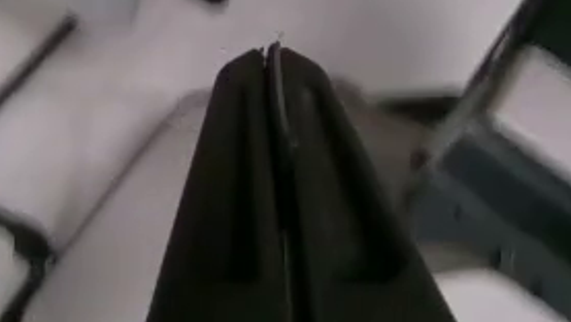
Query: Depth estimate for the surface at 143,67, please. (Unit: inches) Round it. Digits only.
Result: 34
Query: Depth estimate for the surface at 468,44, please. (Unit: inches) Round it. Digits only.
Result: 38
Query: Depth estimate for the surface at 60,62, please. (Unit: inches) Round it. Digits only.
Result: 33
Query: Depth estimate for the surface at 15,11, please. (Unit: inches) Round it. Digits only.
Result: 33
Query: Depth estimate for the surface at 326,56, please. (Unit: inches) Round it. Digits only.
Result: 36
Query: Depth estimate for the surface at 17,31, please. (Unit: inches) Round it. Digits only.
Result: 33
